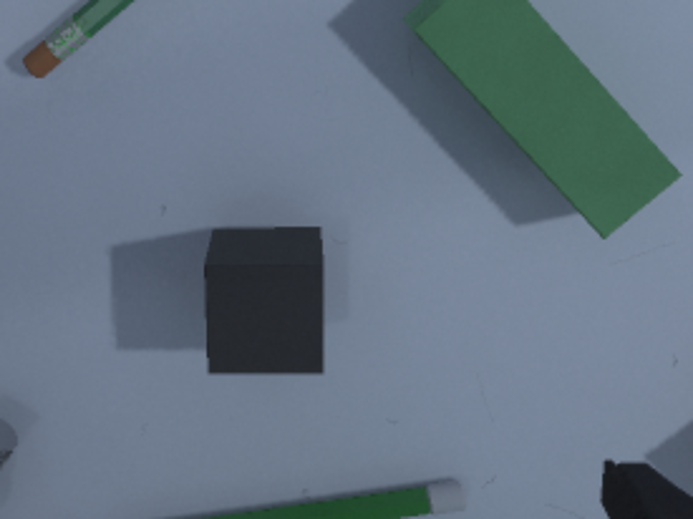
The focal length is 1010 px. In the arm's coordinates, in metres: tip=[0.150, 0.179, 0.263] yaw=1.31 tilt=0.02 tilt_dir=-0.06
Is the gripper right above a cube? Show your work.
Cube: pixel (265, 301)
Going straight down, the gripper lands at: (289, 163)
Offset right in the picture ≈ -0.007 m
Offset up in the picture ≈ -0.034 m
Picture right, in the arm's axes = (cos(yaw), sin(yaw)) = (cos(1.31), sin(1.31)) = (0.258, 0.966)
Picture up, in the arm's axes = (-sin(yaw), cos(yaw)) = (-0.966, 0.258)
Move = offset right × picture right + offset up × picture up = -0.007 × (0.258, 0.966) + (-0.034) × (-0.966, 0.258) = (0.031, -0.016) m
Target = tip + move = (0.150, 0.179) + (0.031, -0.016) = (0.181, 0.163) m
Distance to move = √(0.031² + (-0.016)²) = 0.035 m
Lined up (within 0.02 m)? 0.035 ≥ 0.02, so no
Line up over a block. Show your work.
Block: pixel (540, 94)
Going straight down, the gripper lands at: (289, 163)
Offset right in the picture ≈ 0.075 m
Offset up in the picture ≈ 0.030 m
Picture right, in the arm's axes = (cos(yaw), sin(yaw)) = (cos(1.31), sin(1.31)) = (0.258, 0.966)
Picture up, in the arm's axes = (-sin(yaw), cos(yaw)) = (-0.966, 0.258)
Move = offset right × picture right + offset up × picture up = 0.075 × (0.258, 0.966) + 0.030 × (-0.966, 0.258) = (-0.010, 0.080) m
Target = tip + move = (0.150, 0.179) + (-0.010, 0.080) = (0.140, 0.259) m
Distance to move = √((-0.010)² + 0.080²) = 0.081 m
Lined up to begin with (within 0.02 m)? 0.081 ≥ 0.02, so no
